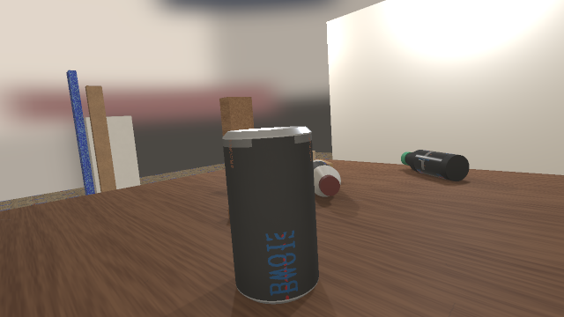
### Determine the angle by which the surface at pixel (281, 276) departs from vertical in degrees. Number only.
0

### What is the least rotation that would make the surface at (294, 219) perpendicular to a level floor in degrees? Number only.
0

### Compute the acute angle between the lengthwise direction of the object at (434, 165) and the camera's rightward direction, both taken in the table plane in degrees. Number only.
80

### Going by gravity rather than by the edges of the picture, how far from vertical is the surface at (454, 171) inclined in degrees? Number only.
0

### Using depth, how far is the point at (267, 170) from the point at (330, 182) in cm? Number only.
26.2

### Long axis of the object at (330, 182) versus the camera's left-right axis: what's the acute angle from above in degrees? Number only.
87

